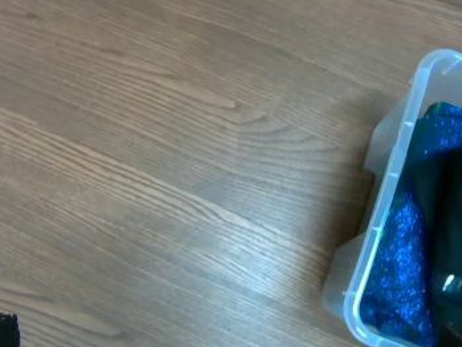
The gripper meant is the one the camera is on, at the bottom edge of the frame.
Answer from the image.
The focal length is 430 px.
(1) For this image, determine the depth of the sparkly blue cloth at pixel [394, 303].
Solution: 14.2 inches
(2) How should I move, left or right, to get my gripper in line with the sparkly blue cloth at pixel [394, 303]?
Solution: right
